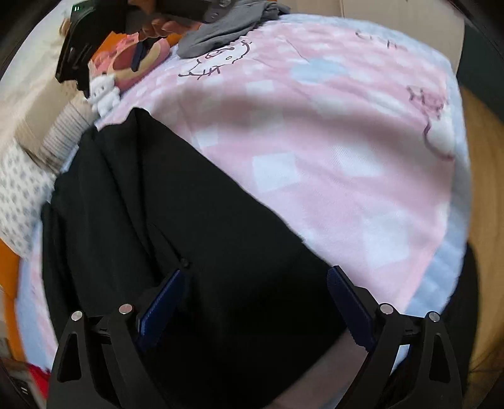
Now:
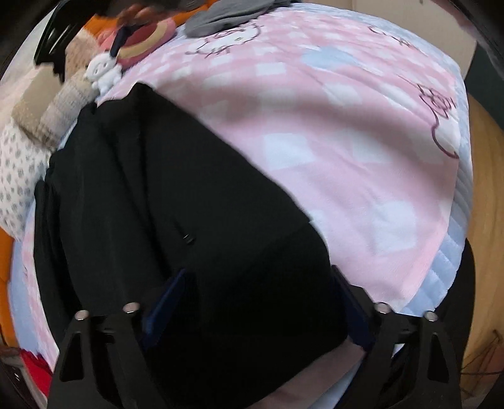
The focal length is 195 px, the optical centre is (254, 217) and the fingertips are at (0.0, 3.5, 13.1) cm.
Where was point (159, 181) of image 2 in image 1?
[156, 208]
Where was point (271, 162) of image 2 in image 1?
[261, 185]
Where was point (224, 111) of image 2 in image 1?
[214, 135]
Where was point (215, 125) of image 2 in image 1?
[206, 149]
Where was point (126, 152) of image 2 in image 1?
[125, 177]
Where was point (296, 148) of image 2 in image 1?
[286, 168]
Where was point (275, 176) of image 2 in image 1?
[266, 199]
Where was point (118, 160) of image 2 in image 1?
[118, 185]
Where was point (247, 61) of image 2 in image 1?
[237, 81]
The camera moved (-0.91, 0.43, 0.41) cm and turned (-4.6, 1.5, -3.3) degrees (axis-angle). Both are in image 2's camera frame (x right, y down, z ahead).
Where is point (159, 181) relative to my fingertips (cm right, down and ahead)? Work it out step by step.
Same point in image 1: (156, 208)
Lens distortion: too large to triangulate
Depth ≈ 15.1 cm
Right of the camera ≈ -8.1 cm
Down from the camera ≈ -3.1 cm
Offset = (right, down, depth) − fingertips = (-8.1, -3.1, 15.1) − (0.0, 3.5, 13.1) = (-8.1, -6.6, 2.0) cm
Is that point where the fingertips would close? no
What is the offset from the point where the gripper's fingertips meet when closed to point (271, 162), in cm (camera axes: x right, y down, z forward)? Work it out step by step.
Same point in image 1: (261, 185)
Lens distortion: small
Without the rotation = (261, 185) rotated by (4.6, -1.5, 3.3) degrees = (258, 169)
Parallax in x = 258 − 271 = -13 px
Pixels from centre = 258 − 254 = 4 px
Depth = (focal length × move right − pixels from centre × move ahead) ÷ parallax = (195 × (-0.91) − 4 × 0.41) ÷ (-13) = (-177.45 − 1.64) ÷ (-13) = -179.09 ÷ (-13) = 13.8 cm
Right of the camera = (x − centre x) × depth ÷ focal length = (271 − 254) × 13.8 ÷ 195 = 1.2 cm
Down from the camera = (y − centre y) × depth ÷ focal length = (162 − 217) × 13.8 ÷ 195 = -3.9 cm
Offset = (right, down, depth) − fingertips = (1.2, -3.9, 13.8) − (0.0, 3.5, 13.1) = (1.2, -7.4, 0.7) cm
Is that point where the fingertips would close? no
